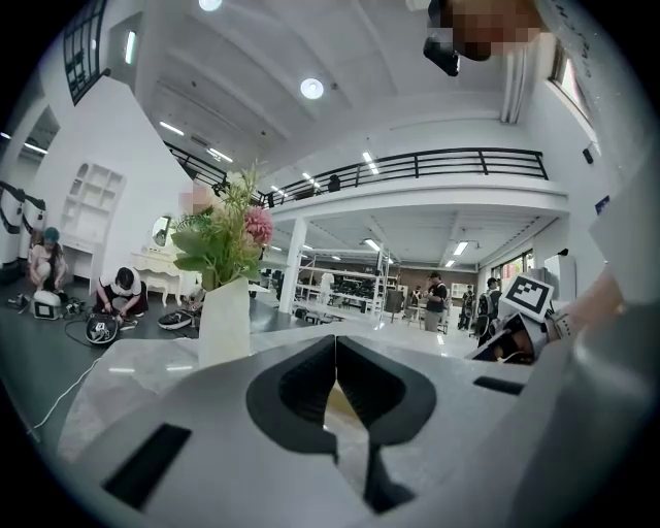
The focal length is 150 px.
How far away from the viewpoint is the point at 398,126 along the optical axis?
295.2 centimetres

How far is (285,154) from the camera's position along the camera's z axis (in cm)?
496.4

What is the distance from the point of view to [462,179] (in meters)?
1.792

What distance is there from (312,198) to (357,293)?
7.376 feet

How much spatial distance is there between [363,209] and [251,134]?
5493 millimetres

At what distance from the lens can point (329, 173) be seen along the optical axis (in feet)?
11.778

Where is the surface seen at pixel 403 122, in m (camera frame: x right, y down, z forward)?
(1.725, -3.367, 2.847)

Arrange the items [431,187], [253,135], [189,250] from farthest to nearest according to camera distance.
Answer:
[253,135] > [431,187] > [189,250]

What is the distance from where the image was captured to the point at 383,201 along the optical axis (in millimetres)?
2519

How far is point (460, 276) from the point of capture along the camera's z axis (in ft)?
17.081

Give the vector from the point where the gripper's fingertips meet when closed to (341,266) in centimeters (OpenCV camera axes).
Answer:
(37.7, 22.4, 651.0)

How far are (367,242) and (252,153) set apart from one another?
6.044 m

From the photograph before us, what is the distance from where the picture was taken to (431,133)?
9.389ft

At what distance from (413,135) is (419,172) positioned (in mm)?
1801

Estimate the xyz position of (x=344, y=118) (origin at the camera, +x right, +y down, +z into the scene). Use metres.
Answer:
(0.356, -4.207, 3.642)

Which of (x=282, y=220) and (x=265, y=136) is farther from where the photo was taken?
(x=265, y=136)

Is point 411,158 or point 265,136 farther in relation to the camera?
point 265,136

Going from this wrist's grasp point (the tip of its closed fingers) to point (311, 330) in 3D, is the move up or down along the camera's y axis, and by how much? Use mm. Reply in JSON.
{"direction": "down", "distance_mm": 238}

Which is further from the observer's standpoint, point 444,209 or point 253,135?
point 253,135

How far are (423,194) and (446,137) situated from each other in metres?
2.563

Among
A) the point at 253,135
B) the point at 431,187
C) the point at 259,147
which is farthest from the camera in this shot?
the point at 259,147

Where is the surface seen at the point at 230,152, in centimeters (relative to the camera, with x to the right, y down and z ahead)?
(-437.1, -462.2, 513.6)

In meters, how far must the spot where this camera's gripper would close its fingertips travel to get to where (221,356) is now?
0.166

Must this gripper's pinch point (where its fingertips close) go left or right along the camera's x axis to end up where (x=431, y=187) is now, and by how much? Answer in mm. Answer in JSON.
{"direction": "right", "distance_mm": 1522}

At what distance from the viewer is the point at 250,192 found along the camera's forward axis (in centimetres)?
14.7

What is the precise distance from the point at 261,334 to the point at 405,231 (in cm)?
407.1

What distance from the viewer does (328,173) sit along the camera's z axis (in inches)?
141.71
